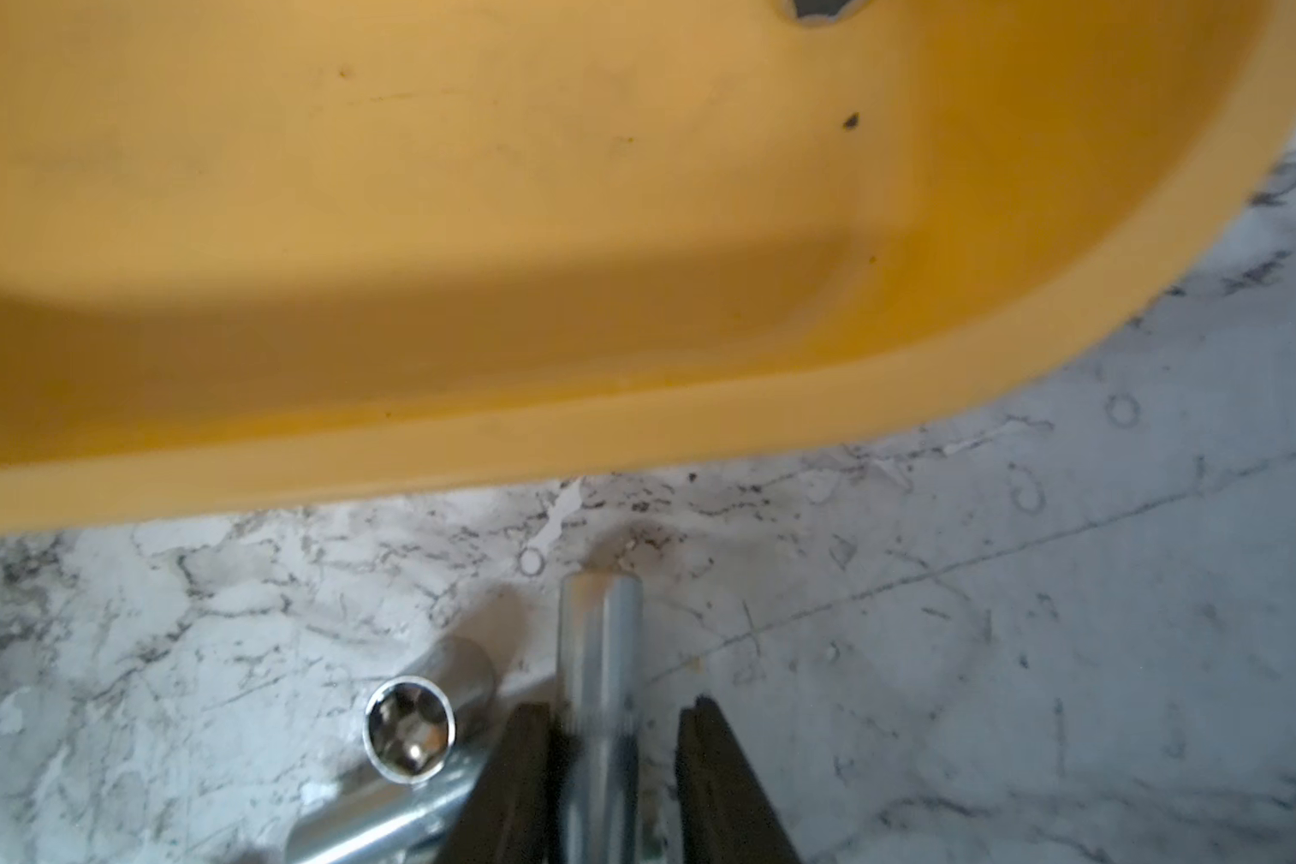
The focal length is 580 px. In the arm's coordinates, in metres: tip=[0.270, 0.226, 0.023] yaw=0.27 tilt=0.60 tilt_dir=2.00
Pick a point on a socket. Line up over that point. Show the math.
Socket: pixel (599, 669)
Where the gripper would land: (622, 743)
Offset right in the picture ≈ -0.003 m
Offset up in the picture ≈ 0.013 m
Picture right, in the arm's axes = (cos(yaw), sin(yaw)) = (cos(0.27), sin(0.27)) = (0.964, 0.267)
Picture up, in the arm's axes = (-sin(yaw), cos(yaw)) = (-0.267, 0.964)
Move = offset right * picture right + offset up * picture up = -0.003 * (0.964, 0.267) + 0.013 * (-0.267, 0.964) = (-0.006, 0.012) m
New position = tip + move = (0.270, 0.226) + (-0.006, 0.012) = (0.264, 0.238) m
Length of the move = sqrt((-0.006)^2 + 0.012^2) = 0.013 m
Already lined up (within 0.02 m)? 0.013 < 0.02, so yes
